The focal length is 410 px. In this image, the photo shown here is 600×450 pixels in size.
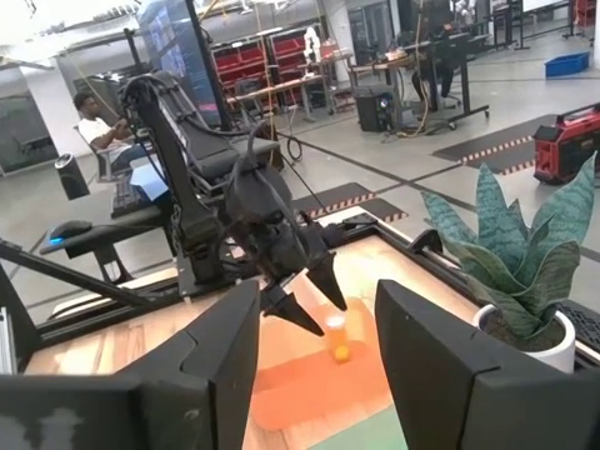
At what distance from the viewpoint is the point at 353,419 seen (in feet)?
1.543

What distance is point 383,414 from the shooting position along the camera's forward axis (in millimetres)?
394

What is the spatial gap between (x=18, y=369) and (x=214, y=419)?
820 mm

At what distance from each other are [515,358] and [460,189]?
358.2 centimetres

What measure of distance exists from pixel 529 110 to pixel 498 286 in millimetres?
5438

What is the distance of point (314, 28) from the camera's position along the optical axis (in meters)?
5.639

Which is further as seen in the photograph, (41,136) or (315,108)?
(315,108)

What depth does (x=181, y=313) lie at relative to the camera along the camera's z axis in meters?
0.765

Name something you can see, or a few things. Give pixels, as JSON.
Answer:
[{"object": "person", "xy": [99, 125]}]

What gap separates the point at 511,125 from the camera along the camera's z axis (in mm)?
4680

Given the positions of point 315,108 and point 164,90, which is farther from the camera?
point 315,108

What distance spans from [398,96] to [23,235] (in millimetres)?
4634

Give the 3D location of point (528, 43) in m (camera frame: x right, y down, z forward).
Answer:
(3.604, -2.887, 6.666)

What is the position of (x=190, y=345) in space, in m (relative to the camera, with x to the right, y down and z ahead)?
(-0.019, 0.021, 0.068)

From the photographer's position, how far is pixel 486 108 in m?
5.373

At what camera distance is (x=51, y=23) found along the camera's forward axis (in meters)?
4.414

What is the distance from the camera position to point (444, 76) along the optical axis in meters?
5.317

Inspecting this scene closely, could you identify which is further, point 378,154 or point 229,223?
point 378,154
